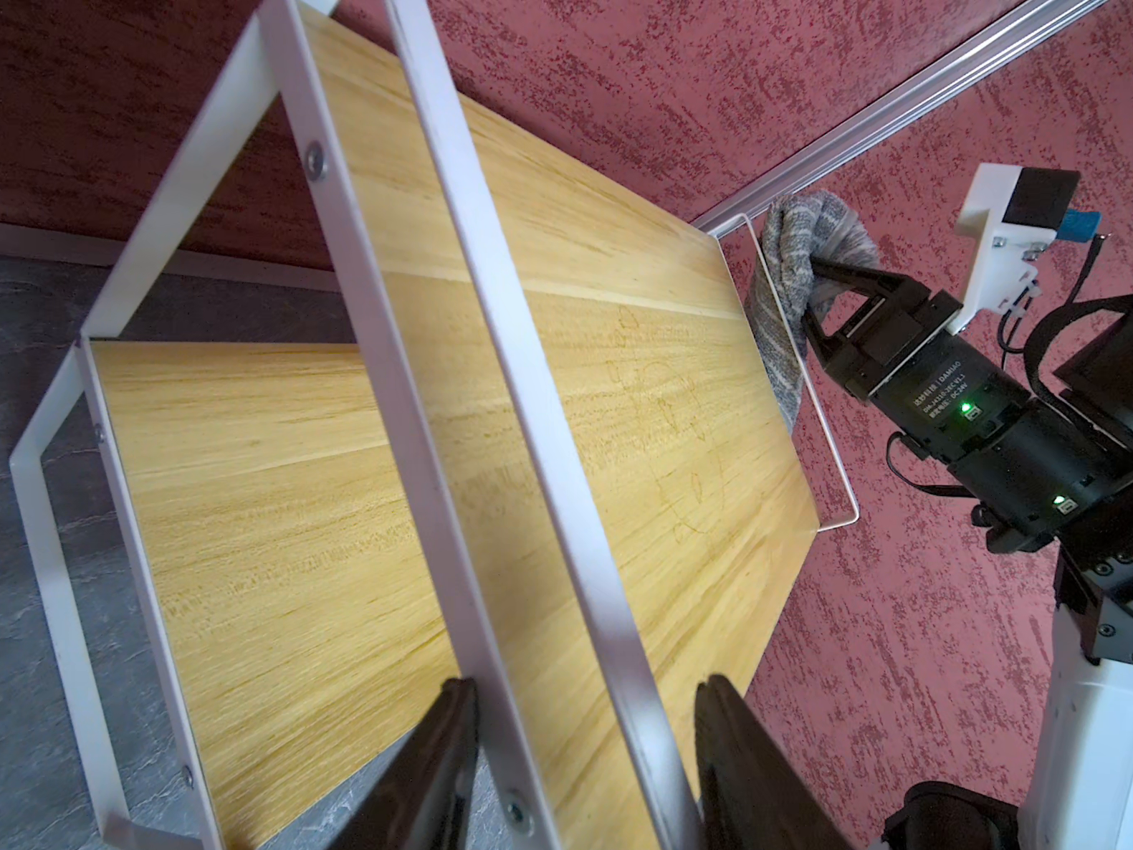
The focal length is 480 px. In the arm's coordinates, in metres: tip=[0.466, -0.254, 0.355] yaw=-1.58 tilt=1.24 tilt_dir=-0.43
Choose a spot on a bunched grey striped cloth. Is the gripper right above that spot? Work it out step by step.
Bunched grey striped cloth: at (790, 246)
Spot straight below the gripper: (559, 702)
Offset right in the image ~ 0.162 m
Offset up in the image ~ 0.255 m
Image right, in the arm's axes = (cos(yaw), sin(yaw)) = (cos(-1.58), sin(-1.58)) = (-0.009, -1.000)
Image up, in the arm's axes = (-sin(yaw), cos(yaw)) = (1.000, -0.009)
Move = offset right * image right + offset up * image up = 0.162 * (-0.009, -1.000) + 0.255 * (1.000, -0.009) = (0.254, -0.164) m
Goal = tip + move = (0.466, -0.254) + (0.254, -0.164) = (0.720, -0.418) m
Length of the move = sqrt(0.254**2 + (-0.164)**2) = 0.302 m
Lined up (within 0.02 m)? 0.302 >= 0.02, so no
